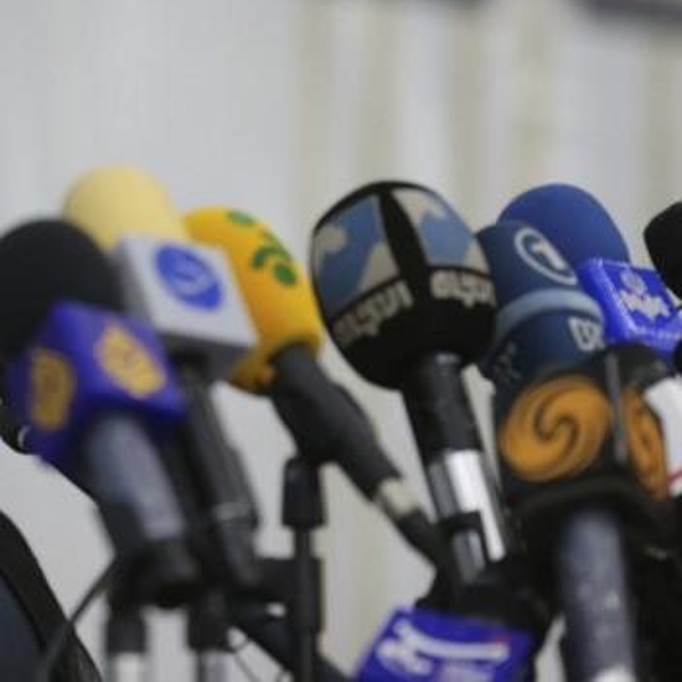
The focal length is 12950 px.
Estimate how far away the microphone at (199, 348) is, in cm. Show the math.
Edges: (80, 174), (256, 582)
Actual size across the line of sight ≈ 21.2 cm
Size in pixels = √((256 - 80)² + (582 - 174)²) = 444 px
Distance = focal length · actual size / size in pixels = 12950 · 21.2 / 444 = 618.3 cm
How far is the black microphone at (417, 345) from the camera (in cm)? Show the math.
Edges: (332, 206), (507, 550)
Actual size across the line of sight ≈ 18.6 cm
Size in pixels = √((507 - 332)² + (550 - 206)²) = 386 px
Distance = focal length · actual size / size in pixels = 12950 · 18.6 / 386 = 624.0 cm
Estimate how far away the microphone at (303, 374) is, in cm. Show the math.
Edges: (250, 213), (431, 564)
Actual size across the line of sight ≈ 19.0 cm
Size in pixels = √((431 - 250)² + (564 - 213)²) = 395 px
Distance = focal length · actual size / size in pixels = 12950 · 19.0 / 395 = 622.9 cm
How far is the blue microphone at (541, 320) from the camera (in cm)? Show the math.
Edges: (505, 220), (505, 395)
Actual size across the line of sight ≈ 8.4 cm
Size in pixels = 395 - 220 = 175 px
Distance = focal length · actual size / size in pixels = 12950 · 8.4 / 175 = 621.6 cm
